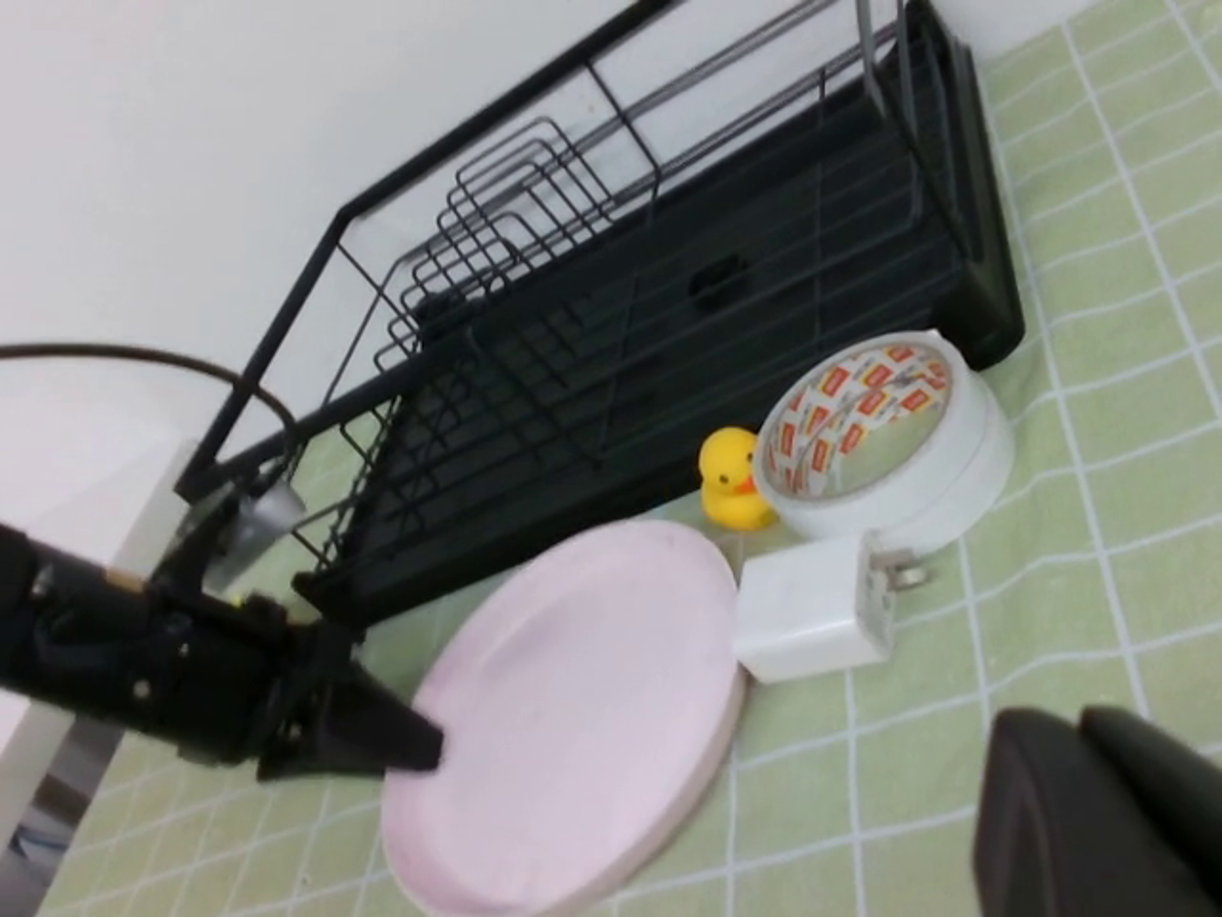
check: width of the white charger block at (816, 602) < 3 cm? Return a boolean. false
check: width of the white tape roll at (888, 444) < 20 cm? Return a boolean. true
The rack at (600, 266) — depth? Answer in a sentence. I'd estimate 47.7 cm.
